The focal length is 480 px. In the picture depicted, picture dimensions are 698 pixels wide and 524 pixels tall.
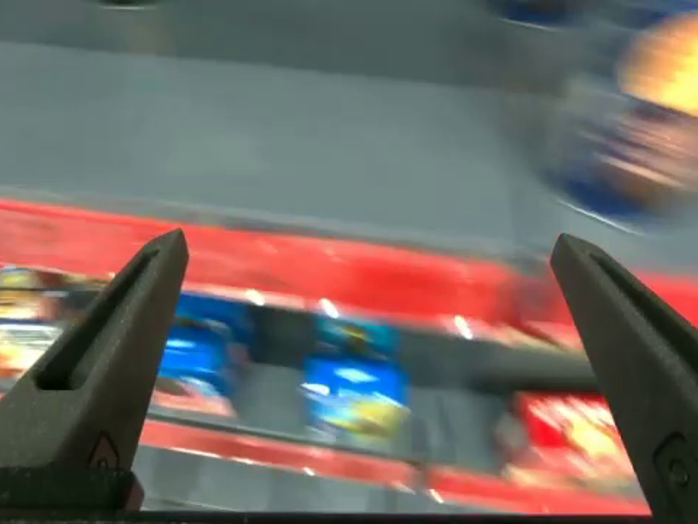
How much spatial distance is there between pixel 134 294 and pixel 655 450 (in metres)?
0.102

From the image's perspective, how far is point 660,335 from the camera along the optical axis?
91mm

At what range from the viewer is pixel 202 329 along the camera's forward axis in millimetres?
539

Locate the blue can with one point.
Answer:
[684, 125]

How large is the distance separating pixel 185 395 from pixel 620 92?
49.3 cm

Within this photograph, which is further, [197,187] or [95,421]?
[197,187]

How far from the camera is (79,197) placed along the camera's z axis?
0.876 feet

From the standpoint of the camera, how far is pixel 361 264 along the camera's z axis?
270 mm

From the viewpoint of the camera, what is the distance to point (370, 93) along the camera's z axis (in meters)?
0.339

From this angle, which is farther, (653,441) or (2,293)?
(2,293)

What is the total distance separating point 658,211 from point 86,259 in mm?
332

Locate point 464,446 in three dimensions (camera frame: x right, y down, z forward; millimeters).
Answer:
(141, 226, 586)

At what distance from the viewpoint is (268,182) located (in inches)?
11.12

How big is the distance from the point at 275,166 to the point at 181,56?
14.5 cm

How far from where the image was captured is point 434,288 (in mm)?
275

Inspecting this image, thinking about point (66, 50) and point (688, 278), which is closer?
point (688, 278)

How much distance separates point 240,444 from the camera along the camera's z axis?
22.90 inches

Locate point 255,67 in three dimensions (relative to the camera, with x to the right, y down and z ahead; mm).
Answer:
(-70, -145, 353)
